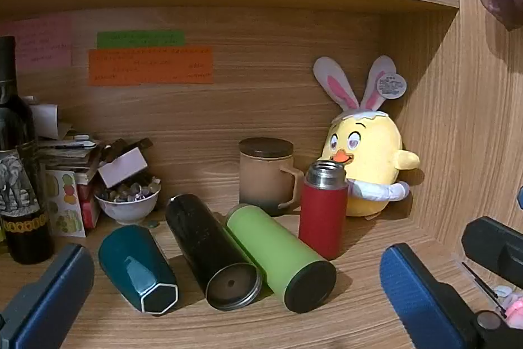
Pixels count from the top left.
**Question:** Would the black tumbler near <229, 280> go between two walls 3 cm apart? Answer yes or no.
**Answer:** No.

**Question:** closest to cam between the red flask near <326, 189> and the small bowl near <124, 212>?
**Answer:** red flask

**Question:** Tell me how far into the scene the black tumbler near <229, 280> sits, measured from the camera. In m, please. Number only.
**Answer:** 0.343

